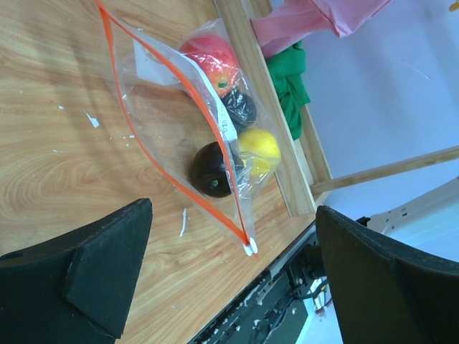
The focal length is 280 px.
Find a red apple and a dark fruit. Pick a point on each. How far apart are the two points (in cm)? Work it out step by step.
Red apple: at (208, 49), depth ≈ 33.2 cm
Dark fruit: at (208, 172), depth ≈ 31.8 cm
Gap in the image plane ≈ 14.6 cm
Depth gap = 33.2 - 31.8 = 1.4 cm
Straight-line distance = √(gap in the image plane² + depth gap²) = √(14.6² + 1.4²) = 14.7 cm
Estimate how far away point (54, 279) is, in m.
0.070
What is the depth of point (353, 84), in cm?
75.8
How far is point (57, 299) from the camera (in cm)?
7.1
